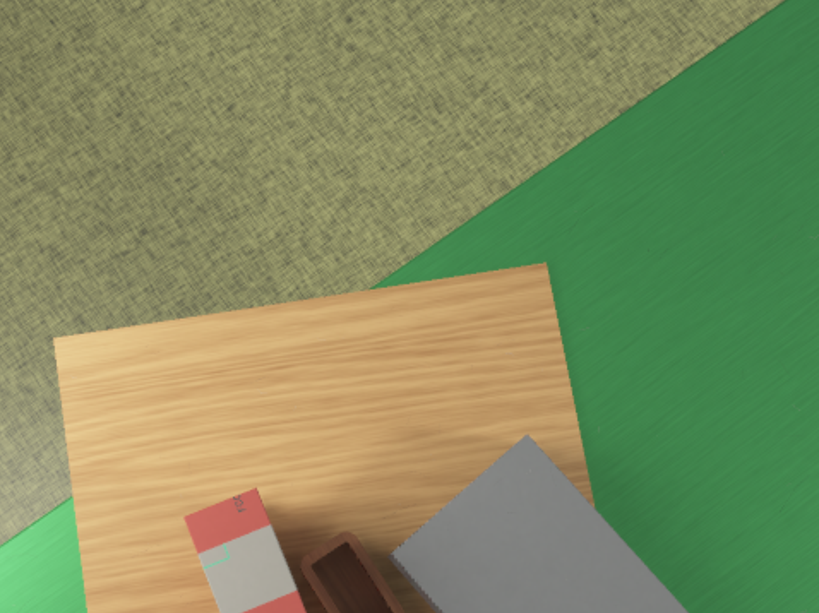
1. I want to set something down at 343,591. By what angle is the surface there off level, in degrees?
0°
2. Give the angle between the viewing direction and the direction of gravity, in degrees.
14°
